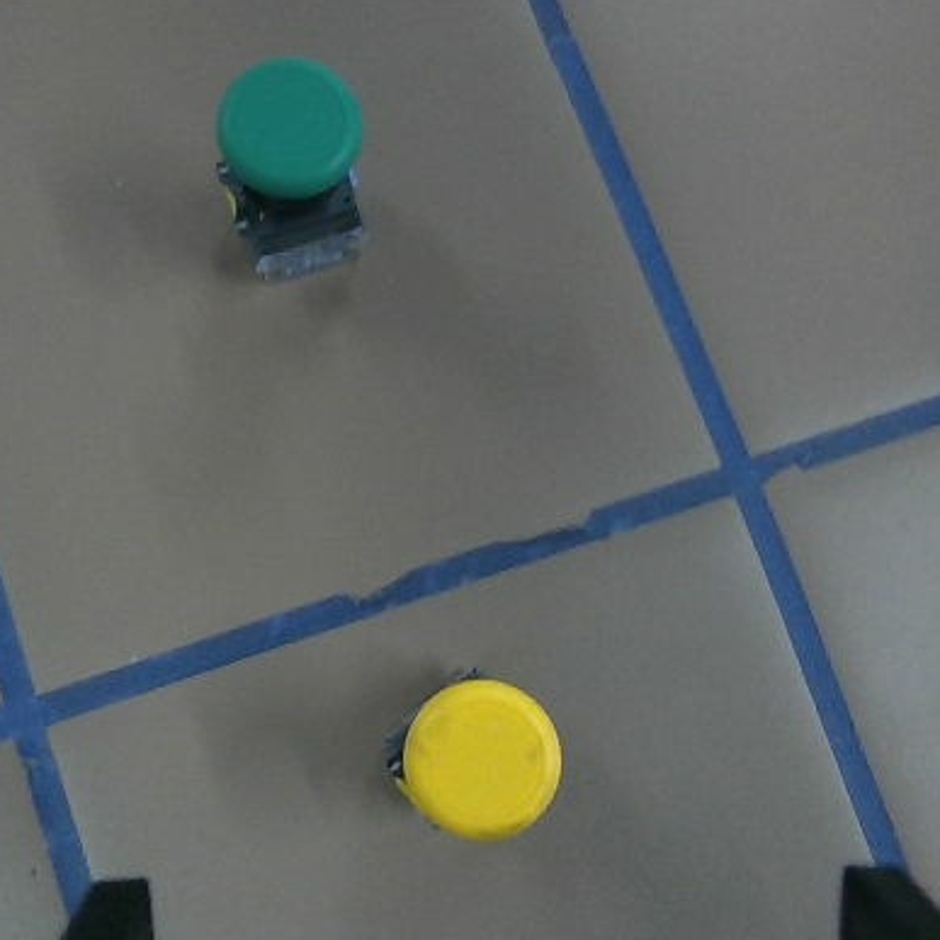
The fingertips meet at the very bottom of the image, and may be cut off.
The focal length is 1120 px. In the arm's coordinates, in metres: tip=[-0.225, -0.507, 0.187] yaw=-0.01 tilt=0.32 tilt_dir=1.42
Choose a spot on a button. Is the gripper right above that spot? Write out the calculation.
Button: at (482, 756)
Going straight down, the gripper lands at: (420, 823)
Error right in the image ≈ 0.011 m
Error up in the image ≈ 0.020 m
Image right, in the arm's axes = (cos(yaw), sin(yaw)) = (cos(-0.01), sin(-0.01)) = (1.000, -0.010)
Image up, in the arm's axes = (-sin(yaw), cos(yaw)) = (0.010, 1.000)
Move = error right × image right + error up × image up = 0.011 × (1.000, -0.010) + 0.020 × (0.010, 1.000) = (0.011, 0.020) m
New position = tip + move = (-0.225, -0.507) + (0.011, 0.020) = (-0.214, -0.487) m
Distance to move = √(0.011² + 0.020²) = 0.023 m
Lined up (within 0.02 m)? 0.023 ≥ 0.02, so no
